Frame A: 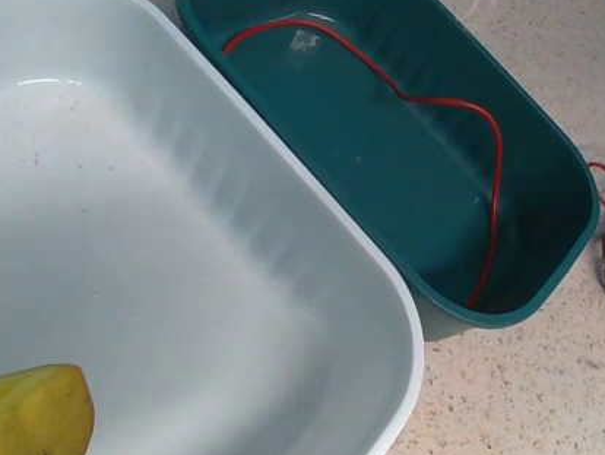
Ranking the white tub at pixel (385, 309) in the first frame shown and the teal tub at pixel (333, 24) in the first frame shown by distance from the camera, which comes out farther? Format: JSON {"result": "teal tub"}
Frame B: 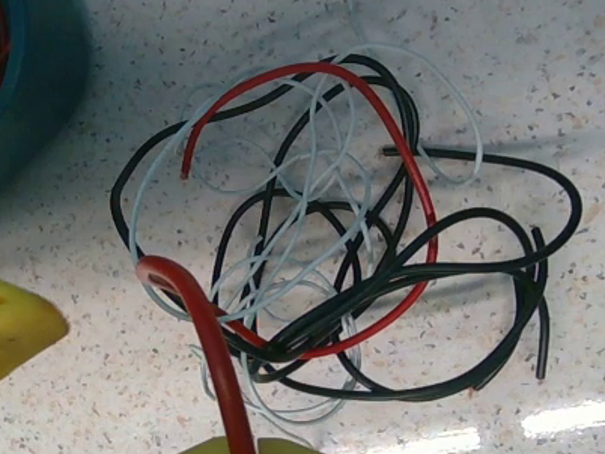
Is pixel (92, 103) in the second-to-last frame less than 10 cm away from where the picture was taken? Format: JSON {"result": false}
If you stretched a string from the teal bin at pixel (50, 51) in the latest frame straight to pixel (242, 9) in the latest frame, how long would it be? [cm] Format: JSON {"result_cm": 8.0}
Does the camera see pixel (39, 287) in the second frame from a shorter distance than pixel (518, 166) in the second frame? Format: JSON {"result": false}
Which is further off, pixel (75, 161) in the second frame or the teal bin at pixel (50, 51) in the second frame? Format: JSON {"result": "pixel (75, 161) in the second frame"}
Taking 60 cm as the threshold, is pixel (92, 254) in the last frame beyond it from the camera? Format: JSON {"result": false}
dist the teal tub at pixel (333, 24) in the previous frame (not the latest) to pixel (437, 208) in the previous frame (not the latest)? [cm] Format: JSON {"result_cm": 14.7}
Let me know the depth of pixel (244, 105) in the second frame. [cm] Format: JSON {"result_cm": 24.4}
